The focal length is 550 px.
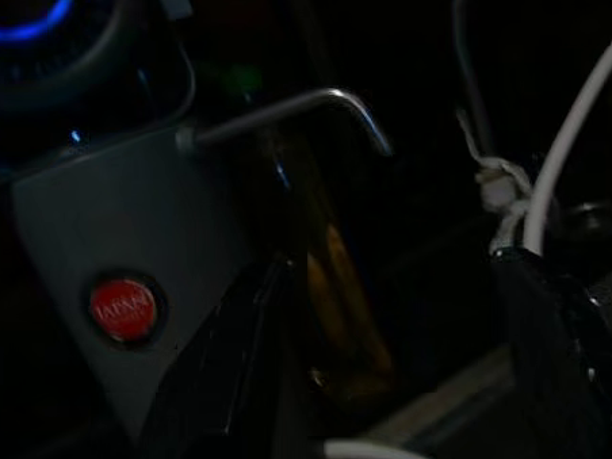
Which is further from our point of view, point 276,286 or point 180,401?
point 276,286

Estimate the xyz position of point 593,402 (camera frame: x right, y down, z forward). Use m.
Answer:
(0.036, 0.022, 0.067)

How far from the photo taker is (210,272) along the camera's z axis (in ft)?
1.072

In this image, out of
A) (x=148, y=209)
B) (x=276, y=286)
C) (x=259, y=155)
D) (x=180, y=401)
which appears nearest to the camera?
(x=180, y=401)

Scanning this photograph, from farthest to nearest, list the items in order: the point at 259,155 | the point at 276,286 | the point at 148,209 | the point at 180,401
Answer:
the point at 259,155
the point at 148,209
the point at 276,286
the point at 180,401

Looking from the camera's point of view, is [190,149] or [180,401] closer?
[180,401]

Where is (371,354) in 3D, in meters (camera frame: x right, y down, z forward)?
(0.053, 0.100, 0.450)

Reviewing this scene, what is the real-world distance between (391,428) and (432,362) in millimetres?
71

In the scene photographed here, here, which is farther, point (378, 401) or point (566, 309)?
point (378, 401)

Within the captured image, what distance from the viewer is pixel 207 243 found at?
0.325m

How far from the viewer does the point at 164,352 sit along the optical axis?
325 millimetres

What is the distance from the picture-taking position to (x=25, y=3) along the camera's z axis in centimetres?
28.2

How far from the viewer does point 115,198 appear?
0.998ft

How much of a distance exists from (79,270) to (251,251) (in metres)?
0.098

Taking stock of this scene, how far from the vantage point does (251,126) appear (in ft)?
0.967

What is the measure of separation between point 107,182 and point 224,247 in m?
0.074

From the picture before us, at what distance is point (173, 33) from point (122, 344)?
18.2cm

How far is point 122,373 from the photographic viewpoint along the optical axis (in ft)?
1.092

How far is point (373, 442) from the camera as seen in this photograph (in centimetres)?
41.6

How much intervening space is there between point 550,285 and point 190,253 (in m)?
0.257

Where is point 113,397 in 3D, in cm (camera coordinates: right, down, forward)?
(-11.5, 10.0, 34.8)

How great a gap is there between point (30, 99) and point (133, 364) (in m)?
0.155

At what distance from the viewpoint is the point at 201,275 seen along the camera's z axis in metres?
0.324
